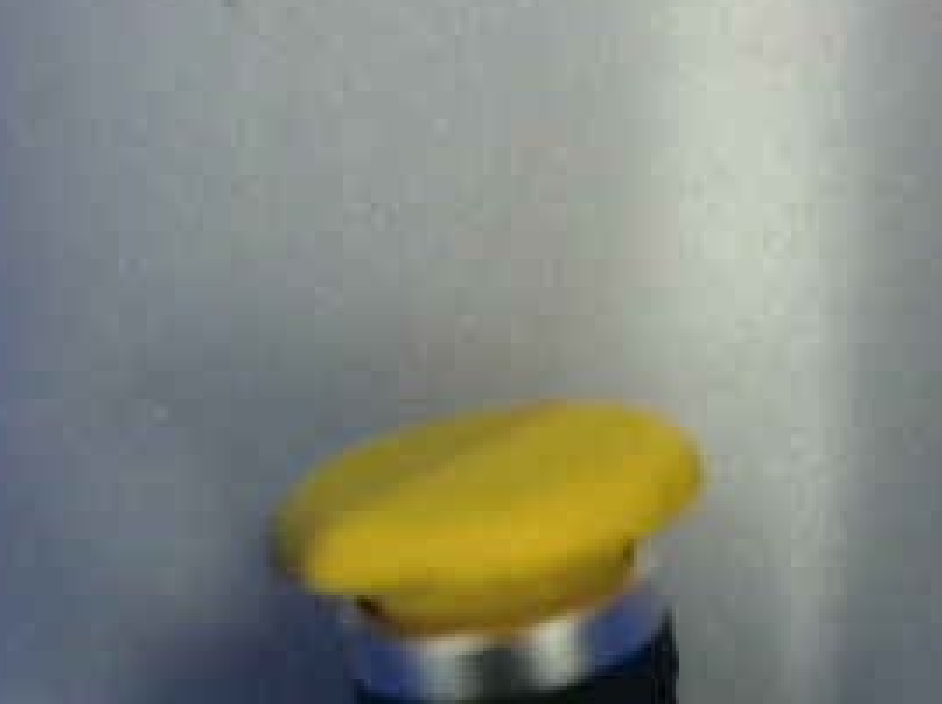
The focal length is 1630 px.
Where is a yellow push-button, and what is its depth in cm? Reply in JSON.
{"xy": [506, 513], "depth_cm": 13.9}
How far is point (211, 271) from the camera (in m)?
0.17
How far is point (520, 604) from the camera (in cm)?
13.9
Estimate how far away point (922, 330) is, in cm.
16.3
